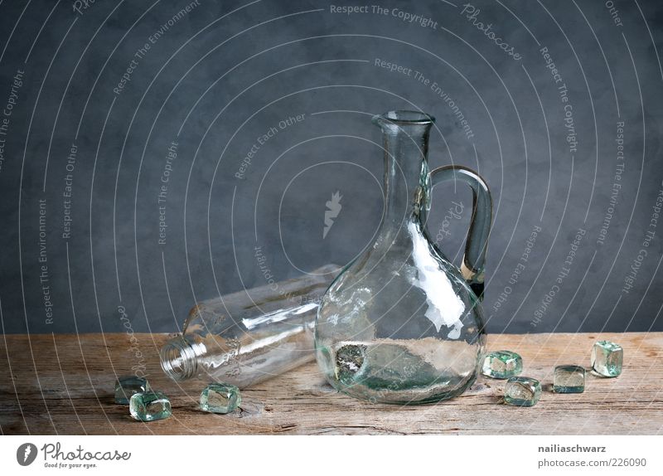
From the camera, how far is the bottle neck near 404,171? That's 85.4 centimetres.
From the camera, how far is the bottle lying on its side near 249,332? That's 92.5 centimetres.
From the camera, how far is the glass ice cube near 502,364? That's 90.4 centimetres.
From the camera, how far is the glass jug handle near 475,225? That's 90.1 centimetres.
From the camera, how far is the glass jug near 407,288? That's 84.5 centimetres.
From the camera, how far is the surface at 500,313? That's 137.4 centimetres.
